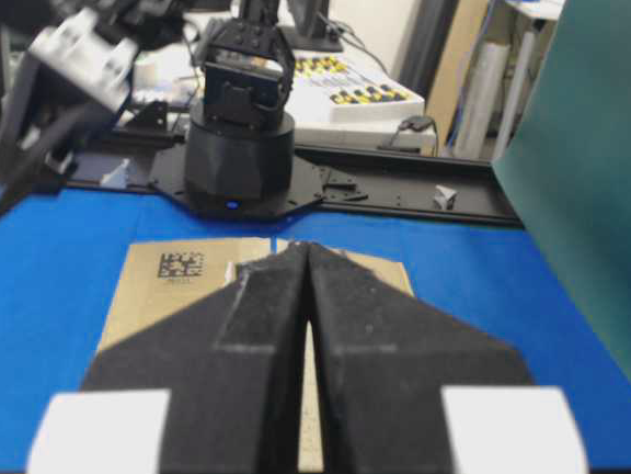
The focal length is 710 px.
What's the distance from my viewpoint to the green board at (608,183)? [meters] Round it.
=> It's roughly 0.71 meters from the lens.
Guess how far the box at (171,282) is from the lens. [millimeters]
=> The camera is 472 millimeters from the box at (171,282).
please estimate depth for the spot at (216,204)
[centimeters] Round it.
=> Estimated at 77 centimeters.
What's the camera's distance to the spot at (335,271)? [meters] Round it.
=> The depth is 0.12 meters.
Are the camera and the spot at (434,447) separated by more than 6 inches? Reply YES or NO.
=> NO
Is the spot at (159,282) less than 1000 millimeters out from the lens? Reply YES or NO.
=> YES
